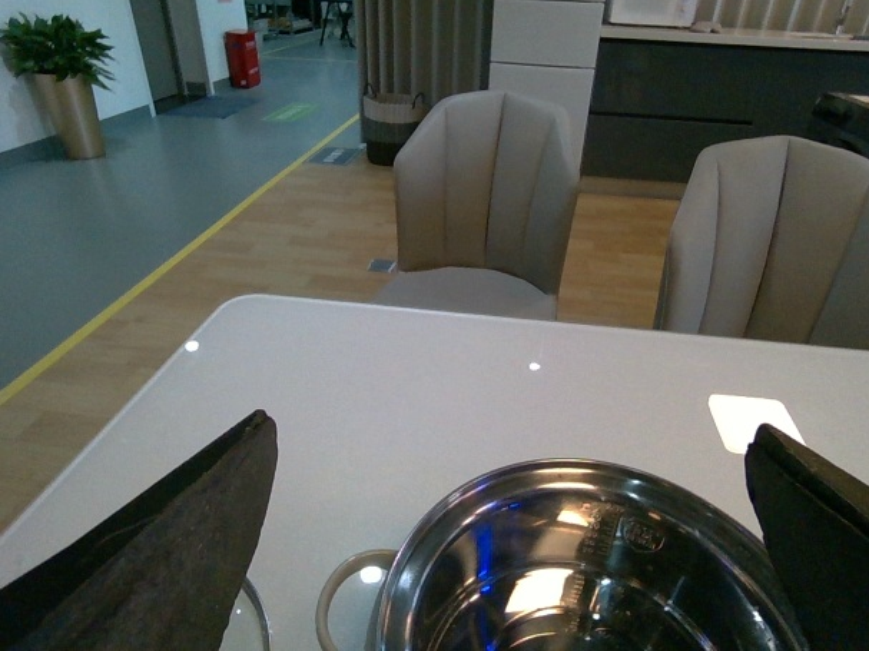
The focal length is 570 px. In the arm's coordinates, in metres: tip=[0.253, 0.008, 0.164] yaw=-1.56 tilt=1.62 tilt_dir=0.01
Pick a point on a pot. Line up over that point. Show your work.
Pot: pixel (549, 554)
Spot straight below the gripper: below the picture
Offset right in the picture ≈ 0.062 m
Offset up in the picture ≈ 0.184 m
Picture right, in the arm's axes = (cos(yaw), sin(yaw)) = (cos(-1.56), sin(-1.56)) = (0.011, -1.000)
Picture up, in the arm's axes = (-sin(yaw), cos(yaw)) = (1.000, 0.011)
Move = offset right × picture right + offset up × picture up = 0.062 × (0.011, -1.000) + 0.184 × (1.000, 0.011) = (0.185, -0.060) m
New position = tip + move = (0.253, 0.008) + (0.185, -0.060) = (0.438, -0.052) m
Distance to move = √(0.185² + (-0.060)²) = 0.194 m
Already lined up (within 0.02 m)? 0.194 ≥ 0.02, so no
